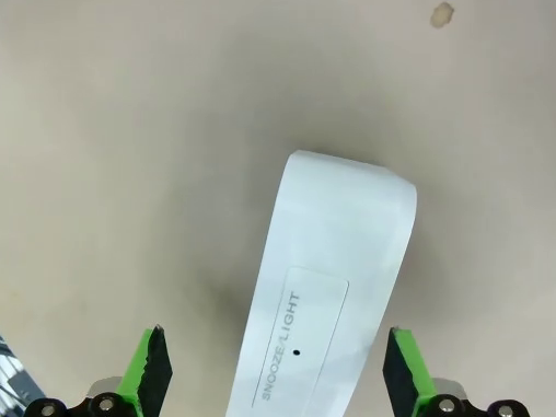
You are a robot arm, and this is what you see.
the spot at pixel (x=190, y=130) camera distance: 19.8 cm
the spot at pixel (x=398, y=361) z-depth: 11.9 cm
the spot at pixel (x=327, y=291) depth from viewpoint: 13.3 cm
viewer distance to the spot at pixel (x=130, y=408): 8.9 cm
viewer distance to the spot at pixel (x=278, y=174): 19.9 cm
